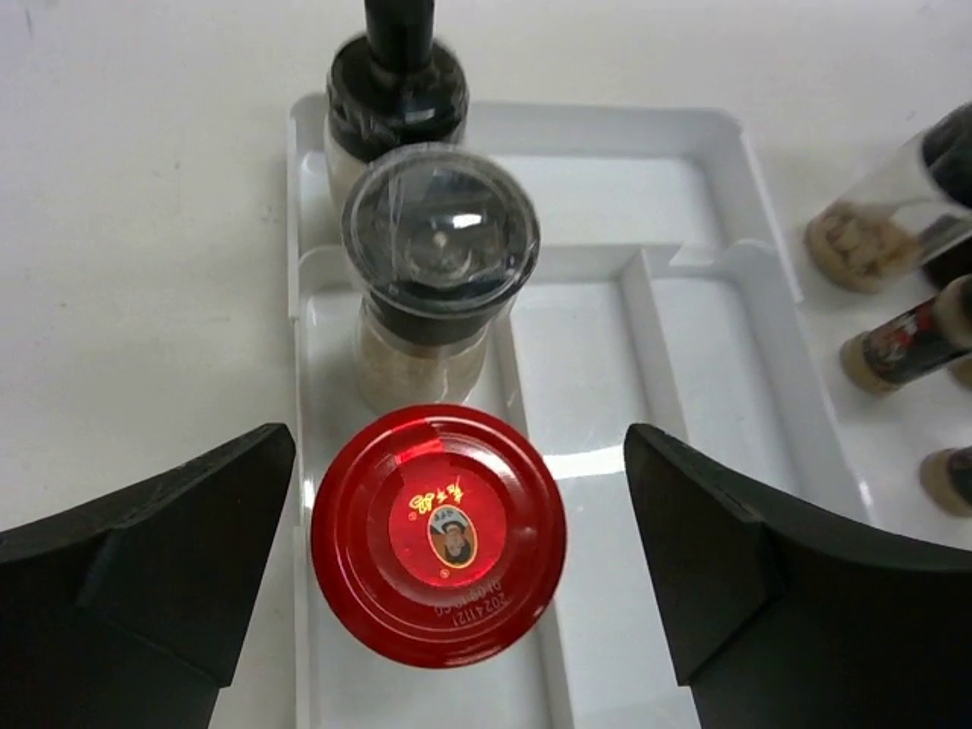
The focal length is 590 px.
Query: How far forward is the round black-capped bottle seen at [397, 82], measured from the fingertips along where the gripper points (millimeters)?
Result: 147
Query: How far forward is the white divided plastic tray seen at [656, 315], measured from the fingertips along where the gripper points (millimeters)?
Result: 143
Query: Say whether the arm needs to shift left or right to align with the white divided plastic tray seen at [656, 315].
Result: right
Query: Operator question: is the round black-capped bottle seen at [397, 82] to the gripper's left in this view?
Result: Yes
